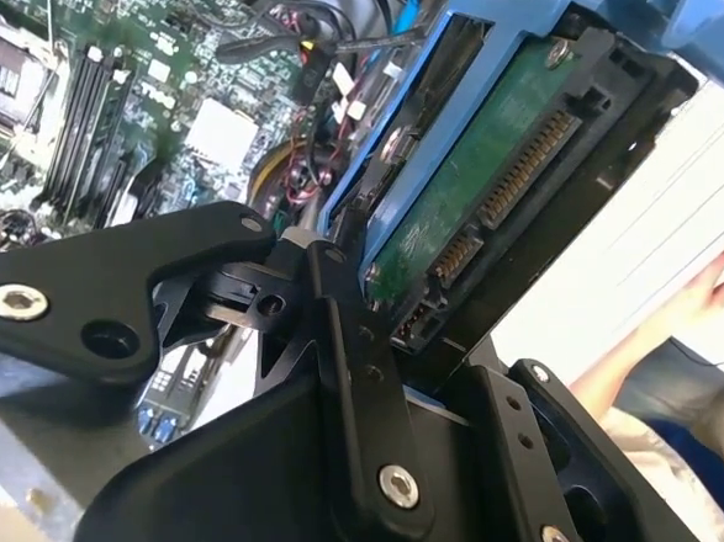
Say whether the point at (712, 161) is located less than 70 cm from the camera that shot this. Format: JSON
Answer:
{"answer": true}
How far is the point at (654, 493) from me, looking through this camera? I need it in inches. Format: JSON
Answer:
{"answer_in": 3.7}
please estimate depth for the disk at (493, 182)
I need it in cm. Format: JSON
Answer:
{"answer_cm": 9.5}
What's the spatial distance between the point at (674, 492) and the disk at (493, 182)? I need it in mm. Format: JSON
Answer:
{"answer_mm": 932}
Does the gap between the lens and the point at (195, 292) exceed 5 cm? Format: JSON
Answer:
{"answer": true}
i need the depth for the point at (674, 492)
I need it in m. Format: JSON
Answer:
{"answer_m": 0.792}
